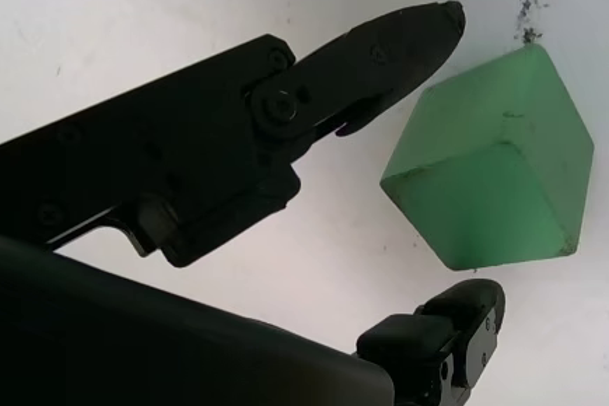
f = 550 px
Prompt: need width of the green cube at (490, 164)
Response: 0.07 meters.

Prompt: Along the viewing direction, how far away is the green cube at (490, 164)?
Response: 0.15 meters.

